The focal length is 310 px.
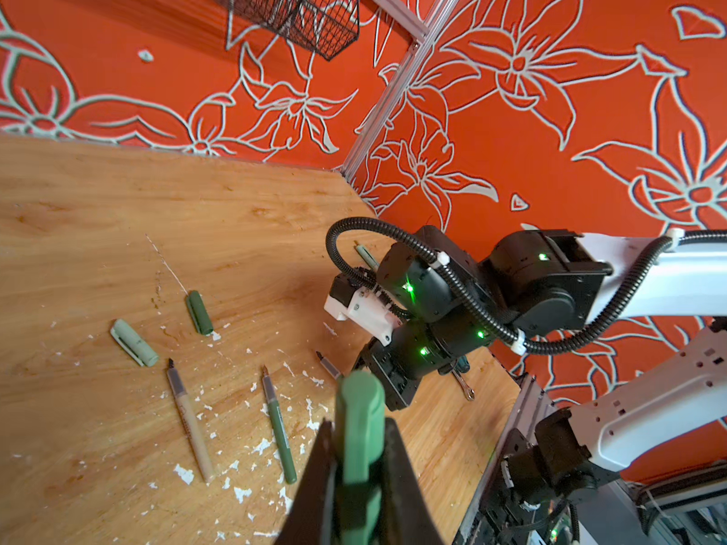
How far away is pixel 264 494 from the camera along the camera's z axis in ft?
1.007

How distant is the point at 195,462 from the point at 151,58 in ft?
1.773

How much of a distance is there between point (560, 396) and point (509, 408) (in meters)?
0.206

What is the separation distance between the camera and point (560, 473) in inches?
16.59

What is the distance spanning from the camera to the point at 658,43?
54.7 centimetres

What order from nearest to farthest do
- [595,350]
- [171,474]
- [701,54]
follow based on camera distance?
[171,474] < [701,54] < [595,350]

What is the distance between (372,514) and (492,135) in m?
0.809

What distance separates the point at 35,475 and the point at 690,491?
0.973 m

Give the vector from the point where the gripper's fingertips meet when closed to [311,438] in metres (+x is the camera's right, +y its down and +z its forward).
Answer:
(-0.058, 0.136, 0.272)

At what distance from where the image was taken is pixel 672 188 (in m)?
0.571

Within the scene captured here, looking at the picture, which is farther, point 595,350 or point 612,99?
point 595,350

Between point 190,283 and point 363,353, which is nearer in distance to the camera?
point 363,353

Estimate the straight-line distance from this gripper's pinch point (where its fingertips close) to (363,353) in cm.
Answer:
25.7

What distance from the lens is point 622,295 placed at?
0.812 ft

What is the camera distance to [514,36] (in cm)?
67.0

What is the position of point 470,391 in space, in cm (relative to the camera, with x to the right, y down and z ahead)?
(19.7, 20.6, 58.6)

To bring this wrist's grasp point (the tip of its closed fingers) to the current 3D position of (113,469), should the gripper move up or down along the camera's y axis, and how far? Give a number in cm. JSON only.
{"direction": "down", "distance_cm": 10.8}

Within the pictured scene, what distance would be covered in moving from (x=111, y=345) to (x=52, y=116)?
375 mm

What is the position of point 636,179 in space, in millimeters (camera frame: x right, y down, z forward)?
(517, -166, 597)

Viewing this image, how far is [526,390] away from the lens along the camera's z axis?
28.15 inches

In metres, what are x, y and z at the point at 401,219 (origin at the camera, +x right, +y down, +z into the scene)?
(0.111, -0.150, 0.909)

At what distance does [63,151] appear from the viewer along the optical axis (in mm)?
418

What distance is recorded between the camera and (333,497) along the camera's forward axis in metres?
0.070

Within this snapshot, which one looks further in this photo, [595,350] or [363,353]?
[595,350]

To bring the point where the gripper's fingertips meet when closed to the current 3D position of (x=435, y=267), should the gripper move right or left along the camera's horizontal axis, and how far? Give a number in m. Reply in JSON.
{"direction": "right", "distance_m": 0.065}

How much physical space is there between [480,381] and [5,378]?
0.671 meters

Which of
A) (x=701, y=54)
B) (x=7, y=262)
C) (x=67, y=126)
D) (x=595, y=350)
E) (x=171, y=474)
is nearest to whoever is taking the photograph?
(x=171, y=474)
